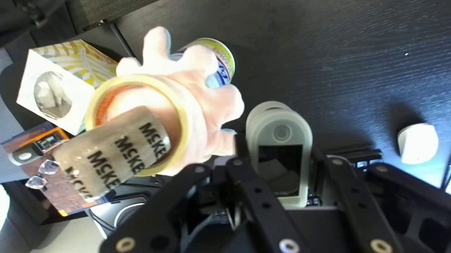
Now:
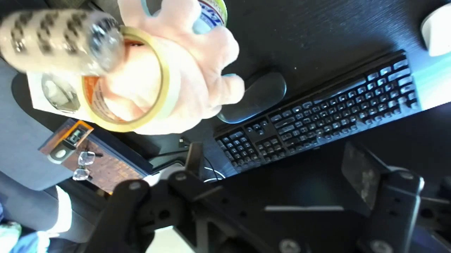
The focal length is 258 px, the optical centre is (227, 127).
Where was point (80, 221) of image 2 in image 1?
[10, 231]
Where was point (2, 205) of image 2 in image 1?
out of view
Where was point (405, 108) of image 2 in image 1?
hidden
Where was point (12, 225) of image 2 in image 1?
out of view
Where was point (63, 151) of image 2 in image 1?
[29, 154]
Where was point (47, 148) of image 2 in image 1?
[11, 146]
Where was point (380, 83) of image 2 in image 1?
hidden
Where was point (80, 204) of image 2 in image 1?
[18, 211]
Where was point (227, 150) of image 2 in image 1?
hidden
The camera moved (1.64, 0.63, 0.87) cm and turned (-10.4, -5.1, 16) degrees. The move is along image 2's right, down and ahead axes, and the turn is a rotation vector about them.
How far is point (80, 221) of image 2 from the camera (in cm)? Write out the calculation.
Same point in image 1: (10, 231)
Lens distortion: small
Corrected for the turn = (10, 231) rotated by (10.4, 5.1, -16) degrees = (85, 221)
Disparity in x = 85 - 80 = 5 px, too small to triangulate
Depth ≈ 160.6 cm
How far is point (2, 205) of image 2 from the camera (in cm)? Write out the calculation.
Same point in image 1: out of view, so can't triangulate
Depth ≈ 132.3 cm
